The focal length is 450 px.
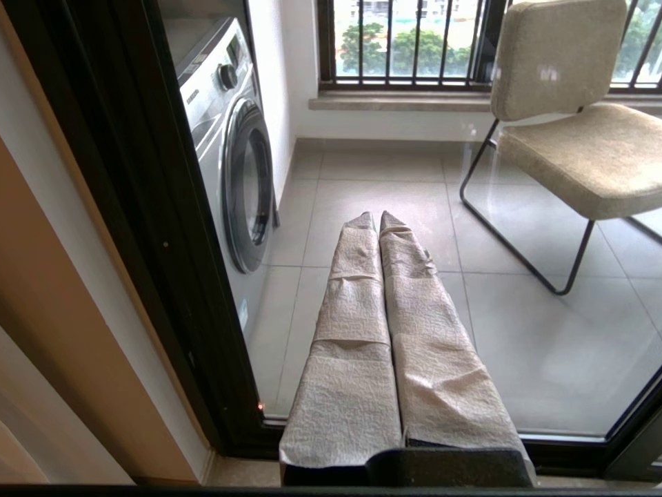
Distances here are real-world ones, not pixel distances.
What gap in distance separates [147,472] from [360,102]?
64.05 inches

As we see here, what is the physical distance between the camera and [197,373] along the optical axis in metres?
0.890

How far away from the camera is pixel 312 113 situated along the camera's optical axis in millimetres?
2070

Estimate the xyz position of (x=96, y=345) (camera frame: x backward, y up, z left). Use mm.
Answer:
(-674, -146, 352)

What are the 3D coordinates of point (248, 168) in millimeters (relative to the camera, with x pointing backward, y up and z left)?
(-1248, 217, 227)

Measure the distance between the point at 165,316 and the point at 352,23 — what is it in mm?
1634

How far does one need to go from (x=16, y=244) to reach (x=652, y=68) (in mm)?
2376

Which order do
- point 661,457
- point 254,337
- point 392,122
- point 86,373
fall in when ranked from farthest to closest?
point 392,122, point 254,337, point 661,457, point 86,373

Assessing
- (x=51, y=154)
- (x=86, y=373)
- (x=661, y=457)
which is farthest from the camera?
(x=661, y=457)

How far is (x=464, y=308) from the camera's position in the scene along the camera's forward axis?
1.460 meters

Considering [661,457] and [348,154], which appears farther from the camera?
[348,154]

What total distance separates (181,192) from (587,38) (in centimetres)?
153.5

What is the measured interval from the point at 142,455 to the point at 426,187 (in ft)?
4.772

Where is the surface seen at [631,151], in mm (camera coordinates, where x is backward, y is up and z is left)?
(-1432, 312, -970)

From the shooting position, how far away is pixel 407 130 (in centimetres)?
208.1

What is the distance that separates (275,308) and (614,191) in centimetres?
107.5

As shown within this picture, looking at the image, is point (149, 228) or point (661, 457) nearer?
point (149, 228)

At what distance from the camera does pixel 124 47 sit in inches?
20.41

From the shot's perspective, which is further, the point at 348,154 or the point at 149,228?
the point at 348,154

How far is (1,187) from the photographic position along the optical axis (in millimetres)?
491

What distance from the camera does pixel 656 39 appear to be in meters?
1.848

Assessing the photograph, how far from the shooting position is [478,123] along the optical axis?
2017 mm

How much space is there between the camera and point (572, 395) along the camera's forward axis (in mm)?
1222
